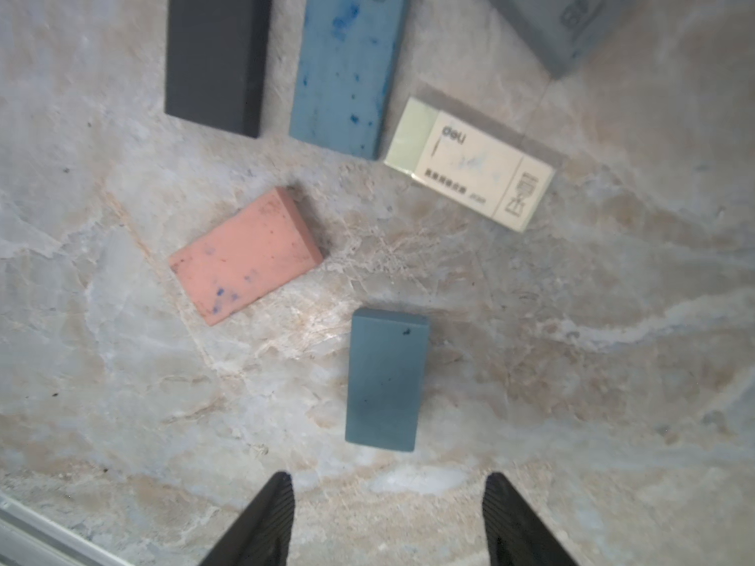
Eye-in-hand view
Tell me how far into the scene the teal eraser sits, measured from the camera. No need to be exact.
0.11 metres

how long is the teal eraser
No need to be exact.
0.05 metres

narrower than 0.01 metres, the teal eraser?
No

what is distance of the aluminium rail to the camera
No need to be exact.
0.16 metres

